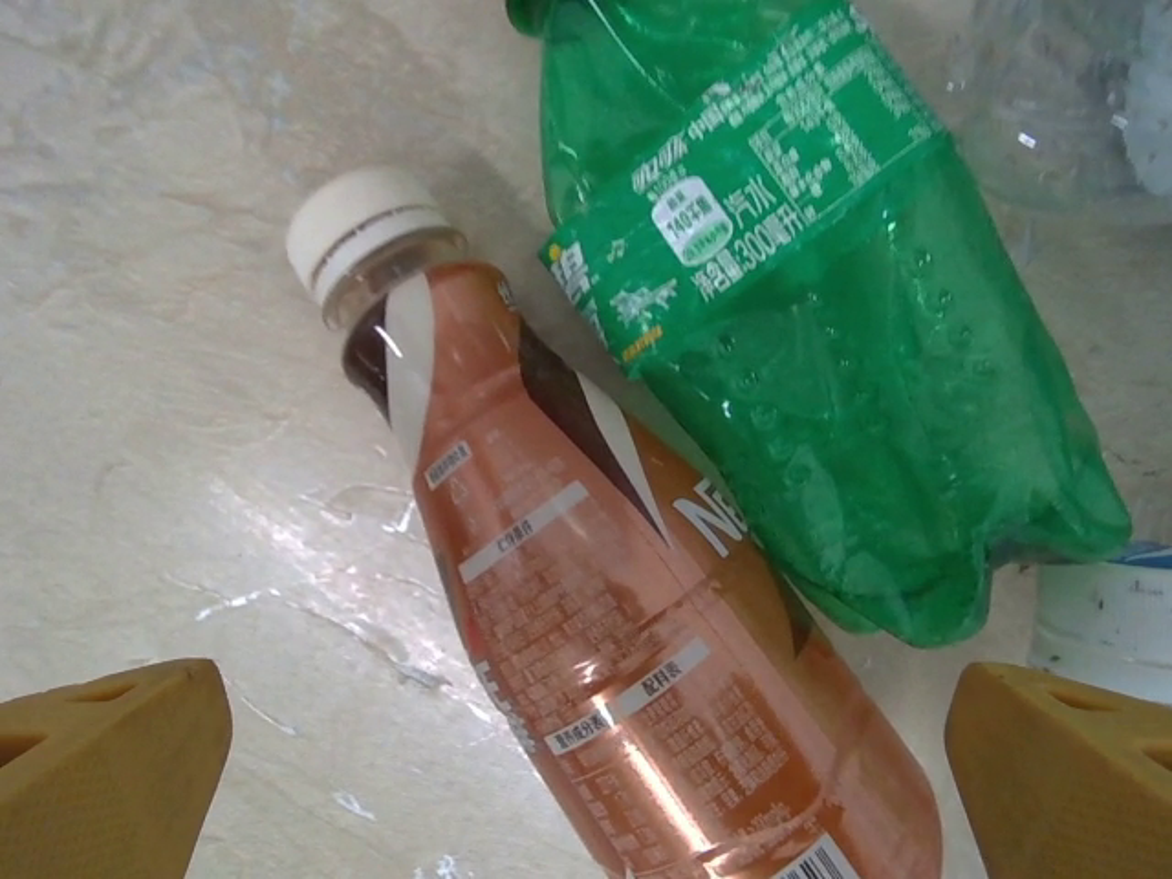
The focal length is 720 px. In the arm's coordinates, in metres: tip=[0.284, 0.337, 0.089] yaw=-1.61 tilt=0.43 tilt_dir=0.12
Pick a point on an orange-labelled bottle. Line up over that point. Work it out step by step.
Orange-labelled bottle: at (698, 727)
Going straight down, the gripper lands at: (596, 647)
Gap right in the image ≈ 0.016 m
Gap up in the image ≈ -0.010 m
Image right, in the arm's axes = (cos(yaw), sin(yaw)) = (cos(-1.61), sin(-1.61)) = (-0.039, -0.999)
Image up, in the arm's axes = (-sin(yaw), cos(yaw)) = (0.999, -0.039)
Move = gap right × image right + gap up × image up = 0.016 × (-0.039, -0.999) + (-0.010) × (0.999, -0.039) = (-0.011, -0.016) m
New position = tip + move = (0.284, 0.337) + (-0.011, -0.016) = (0.273, 0.321) m
Length of the move = √((-0.011)² + (-0.016)²) = 0.019 m
Lined up before moving (within 0.02 m)? 0.019 < 0.02, so yes
